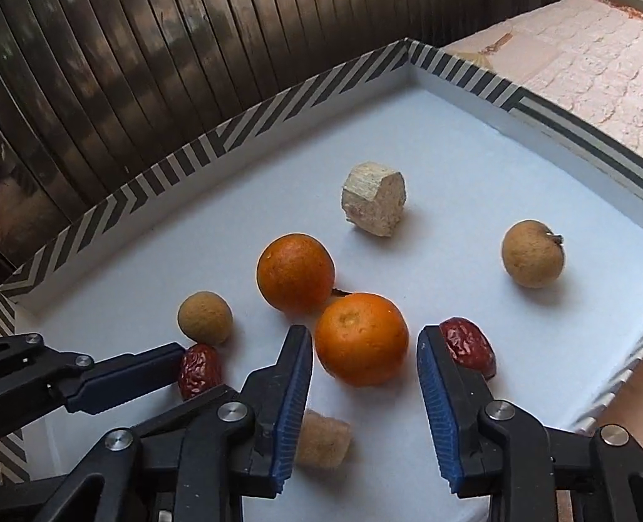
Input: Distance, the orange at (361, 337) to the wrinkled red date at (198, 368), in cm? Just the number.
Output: 6.9
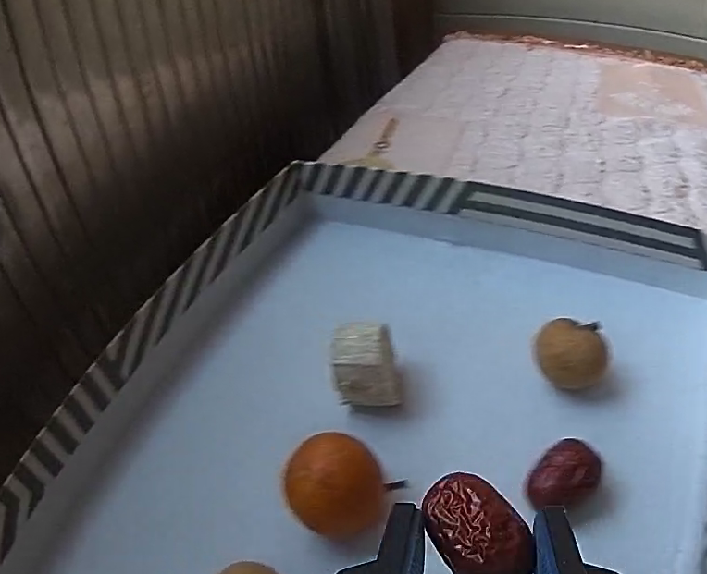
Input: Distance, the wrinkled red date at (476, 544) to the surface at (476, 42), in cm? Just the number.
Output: 57.9
